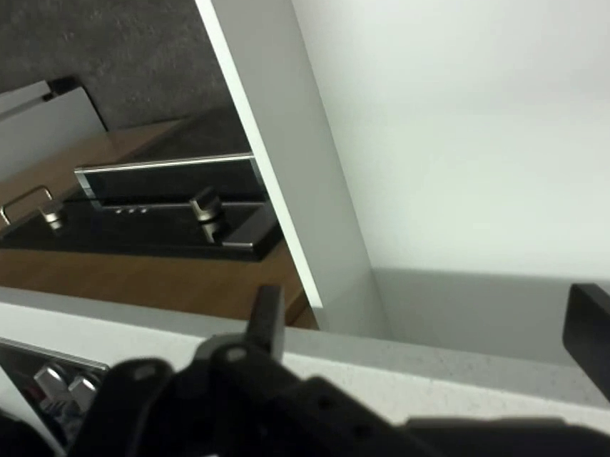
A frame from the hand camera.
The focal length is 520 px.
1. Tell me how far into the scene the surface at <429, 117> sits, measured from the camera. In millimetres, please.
Along the camera's viewing axis, the surface at <429, 117> is 411 mm out.
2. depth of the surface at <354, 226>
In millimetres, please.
The z-distance from the camera to the surface at <354, 226> is 494 mm.
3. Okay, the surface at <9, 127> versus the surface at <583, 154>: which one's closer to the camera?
Of the surface at <9, 127> and the surface at <583, 154>, the one in front from the camera's view is the surface at <583, 154>.
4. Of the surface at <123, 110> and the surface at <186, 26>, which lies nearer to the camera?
Of the two, the surface at <123, 110> and the surface at <186, 26>, the one nearest the camera is the surface at <186, 26>.
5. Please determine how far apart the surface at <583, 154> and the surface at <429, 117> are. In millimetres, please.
In the real scene, the surface at <583, 154> and the surface at <429, 117> are separated by 114 mm, point to point.
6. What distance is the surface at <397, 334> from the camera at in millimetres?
The depth of the surface at <397, 334> is 550 mm.
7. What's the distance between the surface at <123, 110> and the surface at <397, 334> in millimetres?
As the crow flies, the surface at <123, 110> to the surface at <397, 334> is 1389 mm.
